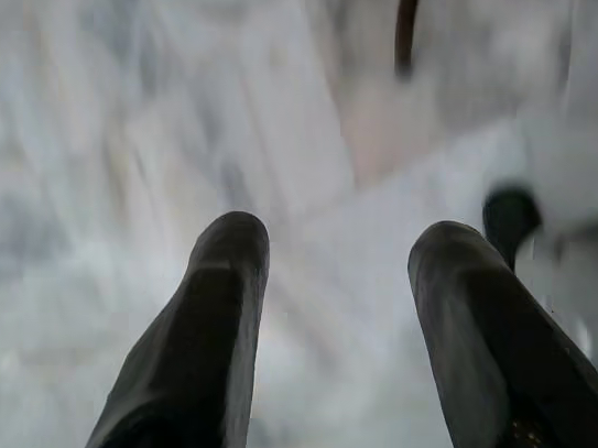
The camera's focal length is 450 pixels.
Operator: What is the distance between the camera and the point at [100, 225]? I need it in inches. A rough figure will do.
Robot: 33 inches
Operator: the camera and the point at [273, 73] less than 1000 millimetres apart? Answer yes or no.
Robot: yes
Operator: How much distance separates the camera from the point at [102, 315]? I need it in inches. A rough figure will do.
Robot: 34 inches
